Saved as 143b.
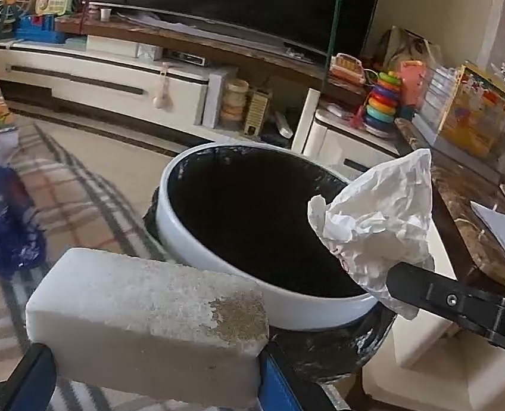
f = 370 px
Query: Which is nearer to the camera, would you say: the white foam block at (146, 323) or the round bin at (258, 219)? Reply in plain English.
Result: The white foam block is nearer the lens.
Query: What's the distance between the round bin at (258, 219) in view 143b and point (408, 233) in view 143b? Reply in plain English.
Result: approx 22.8 cm
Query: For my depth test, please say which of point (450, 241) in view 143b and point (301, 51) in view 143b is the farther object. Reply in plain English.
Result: Point (301, 51) in view 143b, by depth.
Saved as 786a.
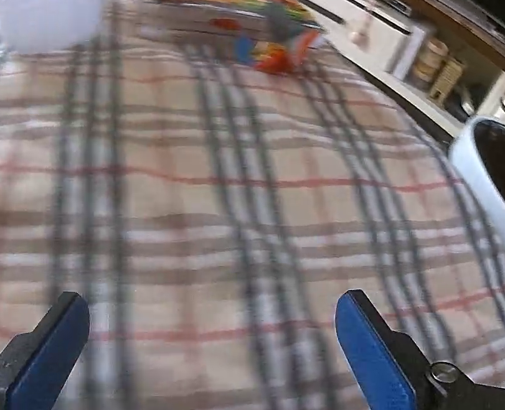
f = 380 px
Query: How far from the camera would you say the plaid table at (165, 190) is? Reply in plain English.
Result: Its depth is about 17.5 cm.
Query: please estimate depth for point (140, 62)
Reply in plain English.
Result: Somewhere near 23.0 cm.
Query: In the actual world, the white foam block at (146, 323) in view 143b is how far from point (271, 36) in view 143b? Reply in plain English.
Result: My estimate is 143.6 cm.
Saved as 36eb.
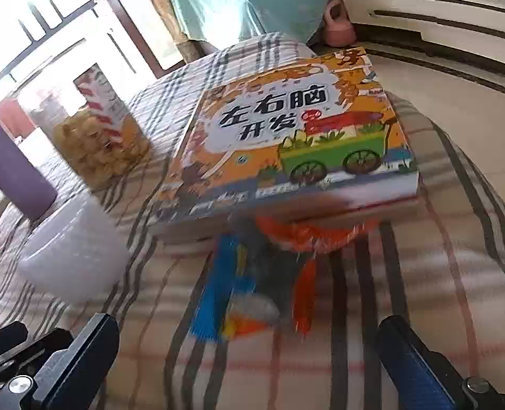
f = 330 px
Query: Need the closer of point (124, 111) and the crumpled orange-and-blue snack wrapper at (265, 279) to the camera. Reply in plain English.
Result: The crumpled orange-and-blue snack wrapper at (265, 279), it seems.
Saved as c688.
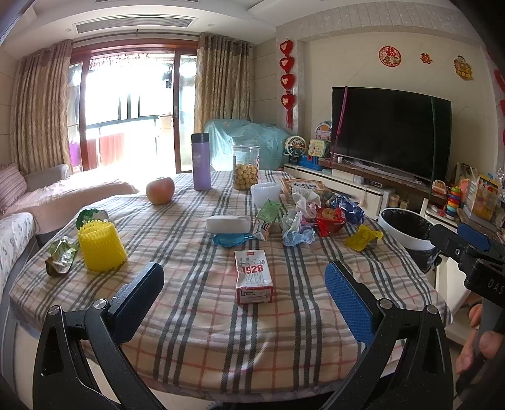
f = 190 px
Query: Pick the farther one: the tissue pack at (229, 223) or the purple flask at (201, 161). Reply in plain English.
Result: The farther one is the purple flask.
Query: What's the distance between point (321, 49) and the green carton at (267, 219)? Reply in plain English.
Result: Close to 242.6 cm.
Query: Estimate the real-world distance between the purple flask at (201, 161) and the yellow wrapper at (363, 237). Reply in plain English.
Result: Roughly 52.4 cm in a straight line.
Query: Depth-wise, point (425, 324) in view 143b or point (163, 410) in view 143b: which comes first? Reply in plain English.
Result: Point (163, 410) in view 143b.
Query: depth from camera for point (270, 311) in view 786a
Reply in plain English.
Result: Estimated at 15.5 cm.
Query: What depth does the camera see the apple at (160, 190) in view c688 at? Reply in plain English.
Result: Estimated at 53.2 cm.
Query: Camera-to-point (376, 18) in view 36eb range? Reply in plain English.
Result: 129.1 cm.
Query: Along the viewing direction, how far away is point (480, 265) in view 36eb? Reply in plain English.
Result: It's about 11.0 cm away.
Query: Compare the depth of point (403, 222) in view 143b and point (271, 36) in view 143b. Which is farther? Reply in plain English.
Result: Point (271, 36) in view 143b, I'd say.
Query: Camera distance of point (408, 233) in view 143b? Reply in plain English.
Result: Its depth is about 17.3 cm.
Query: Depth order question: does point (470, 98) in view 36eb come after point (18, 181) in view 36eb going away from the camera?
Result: yes
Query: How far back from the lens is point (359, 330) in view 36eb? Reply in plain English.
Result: Looks like 11.8 cm.
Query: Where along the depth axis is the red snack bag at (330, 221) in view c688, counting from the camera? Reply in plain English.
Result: About 37.4 cm from the camera.
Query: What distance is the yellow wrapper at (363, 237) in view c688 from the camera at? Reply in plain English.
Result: It's roughly 32.5 cm from the lens.
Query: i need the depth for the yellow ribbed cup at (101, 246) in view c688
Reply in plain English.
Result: Roughly 24.8 cm.
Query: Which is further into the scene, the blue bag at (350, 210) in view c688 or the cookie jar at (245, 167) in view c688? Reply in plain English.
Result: My answer is the cookie jar.
